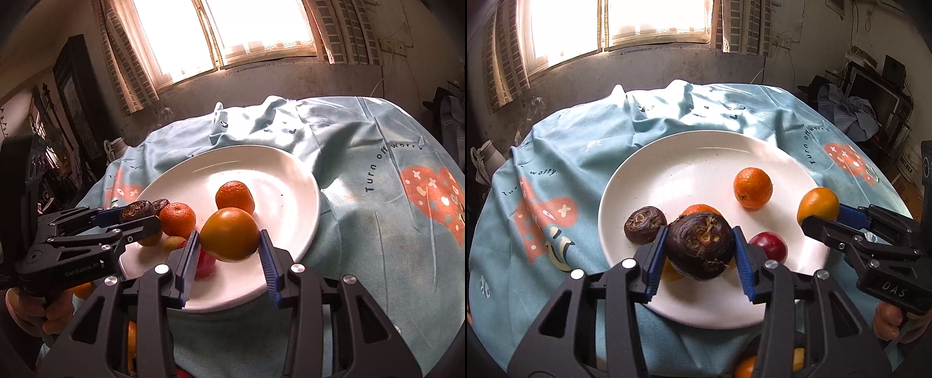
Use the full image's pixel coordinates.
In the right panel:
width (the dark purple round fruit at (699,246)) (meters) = 0.04
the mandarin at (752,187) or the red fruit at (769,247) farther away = mandarin
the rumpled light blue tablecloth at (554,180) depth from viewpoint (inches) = 8
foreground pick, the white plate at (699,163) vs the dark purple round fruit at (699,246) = dark purple round fruit
